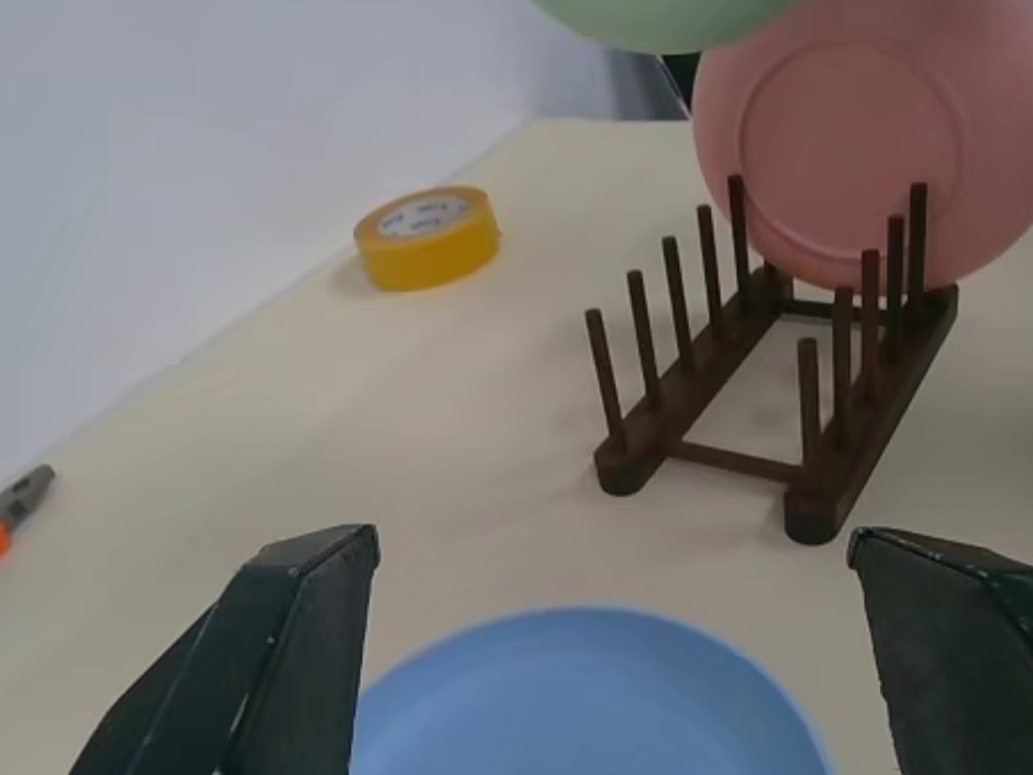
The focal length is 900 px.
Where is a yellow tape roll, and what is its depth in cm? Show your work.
Pixel: (425, 235)
Opposite edges: (360, 261), (492, 217)
Span in the image = sqrt((492 - 360)^2 + (261 - 217)^2) = 139 px
True span: about 10.3 cm
Depth = focal length * true span / span in the image = 900 * 10.3 / 139 = 66.7 cm
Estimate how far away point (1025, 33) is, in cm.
37.3
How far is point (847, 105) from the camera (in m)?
0.41
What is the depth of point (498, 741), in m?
0.32
